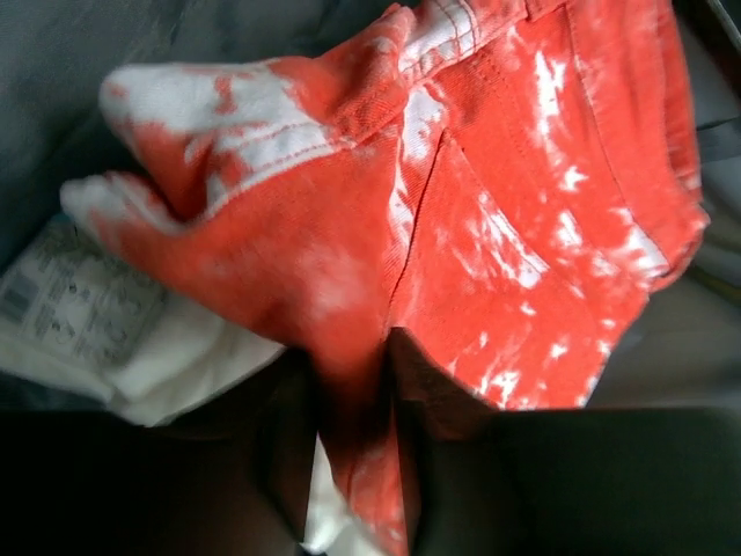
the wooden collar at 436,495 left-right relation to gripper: Not in frame.
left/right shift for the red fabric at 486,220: 0.048m right.
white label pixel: 70,301
